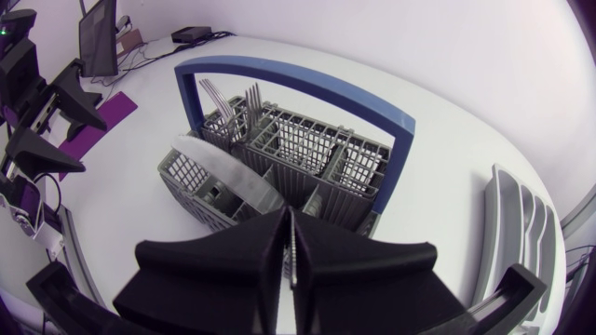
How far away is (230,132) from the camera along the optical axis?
223 millimetres

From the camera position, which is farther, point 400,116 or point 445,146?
point 445,146

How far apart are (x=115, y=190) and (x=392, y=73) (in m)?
0.806

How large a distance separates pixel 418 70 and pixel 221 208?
644mm

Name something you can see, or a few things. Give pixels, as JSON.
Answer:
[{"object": "organizer", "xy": [514, 232]}]

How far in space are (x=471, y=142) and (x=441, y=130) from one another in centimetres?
9.8

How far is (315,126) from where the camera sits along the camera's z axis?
237 mm

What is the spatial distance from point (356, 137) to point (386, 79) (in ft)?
1.451

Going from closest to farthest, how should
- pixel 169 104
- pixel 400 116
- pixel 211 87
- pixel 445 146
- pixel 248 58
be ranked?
pixel 400 116 < pixel 248 58 < pixel 211 87 < pixel 445 146 < pixel 169 104

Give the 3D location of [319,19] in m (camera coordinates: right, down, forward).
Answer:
(0.102, -0.463, 0.598)

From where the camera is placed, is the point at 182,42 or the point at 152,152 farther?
the point at 182,42

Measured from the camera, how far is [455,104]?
0.500 meters

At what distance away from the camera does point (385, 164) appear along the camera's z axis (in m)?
0.197

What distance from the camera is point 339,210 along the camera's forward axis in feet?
0.665

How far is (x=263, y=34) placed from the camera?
0.777 metres

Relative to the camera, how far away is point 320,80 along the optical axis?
0.118m

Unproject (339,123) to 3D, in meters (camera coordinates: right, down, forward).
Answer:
(0.102, -0.069, 0.420)

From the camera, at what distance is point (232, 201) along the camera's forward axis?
235mm
